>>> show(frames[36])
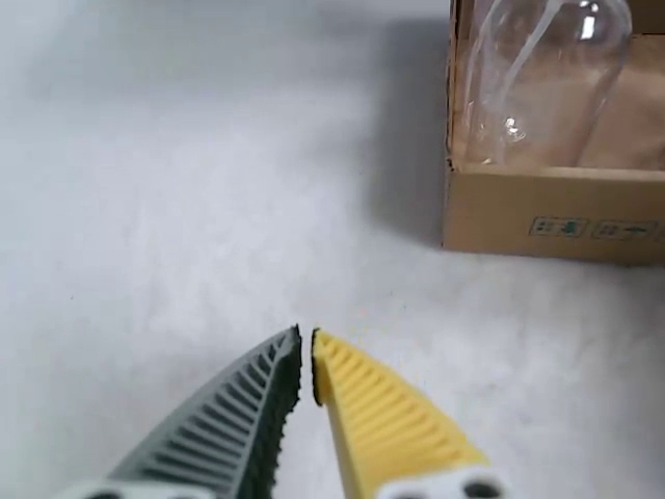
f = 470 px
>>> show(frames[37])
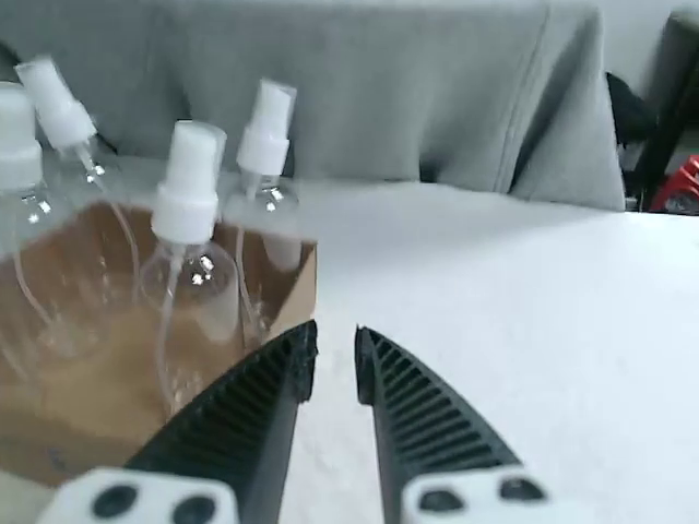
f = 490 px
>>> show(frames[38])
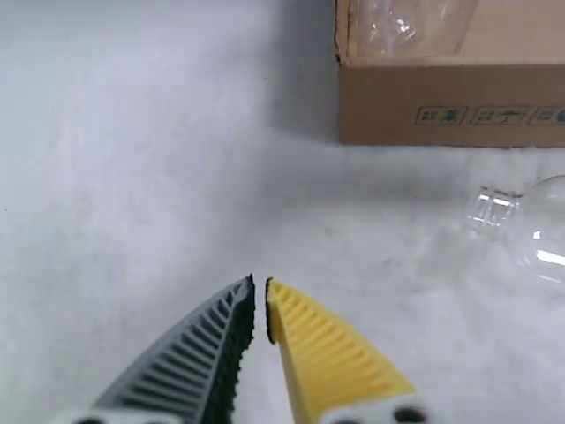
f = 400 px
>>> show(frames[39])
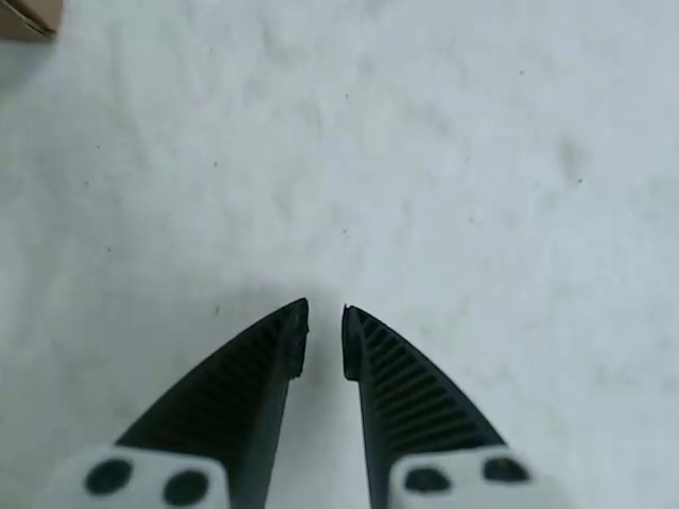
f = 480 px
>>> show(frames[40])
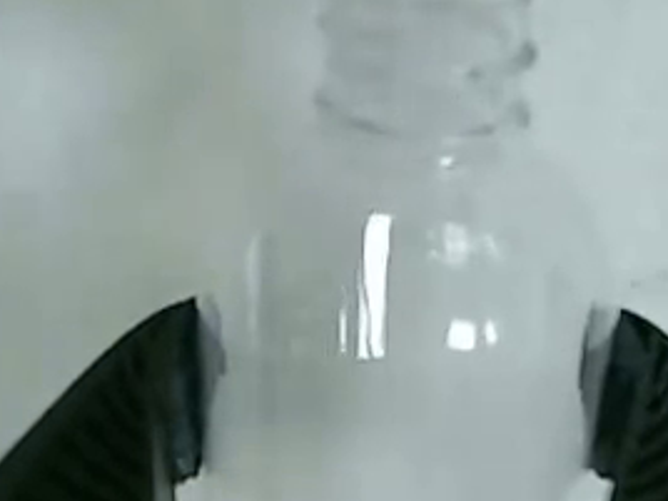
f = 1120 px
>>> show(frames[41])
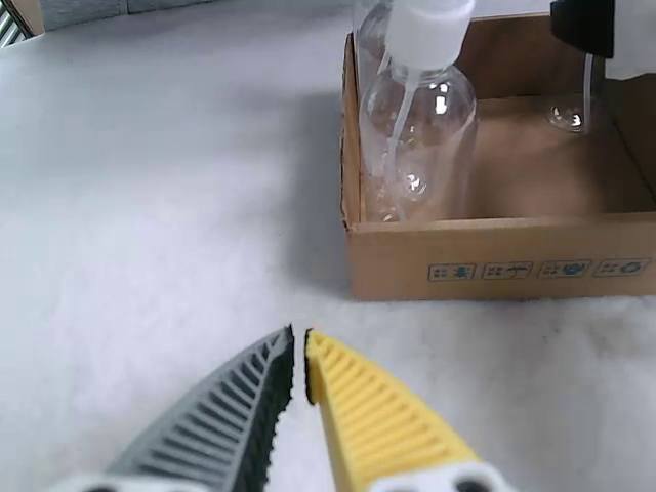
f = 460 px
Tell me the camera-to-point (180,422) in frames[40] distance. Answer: Looking through the camera, point (180,422) in frames[40] is about 122 mm away.
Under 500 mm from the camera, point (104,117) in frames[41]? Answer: Yes.
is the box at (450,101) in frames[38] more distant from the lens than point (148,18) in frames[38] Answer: No.
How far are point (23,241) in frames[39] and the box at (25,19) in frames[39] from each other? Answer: The Euclidean distance from point (23,241) in frames[39] to the box at (25,19) in frames[39] measures 73 mm.
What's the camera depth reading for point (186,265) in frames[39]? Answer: Point (186,265) in frames[39] is at a depth of 166 mm.
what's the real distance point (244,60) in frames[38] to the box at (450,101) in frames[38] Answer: The distance of point (244,60) in frames[38] from the box at (450,101) in frames[38] is about 118 mm.
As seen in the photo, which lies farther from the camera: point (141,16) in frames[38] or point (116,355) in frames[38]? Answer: Between point (141,16) in frames[38] and point (116,355) in frames[38], the more distant from the lens is point (141,16) in frames[38].
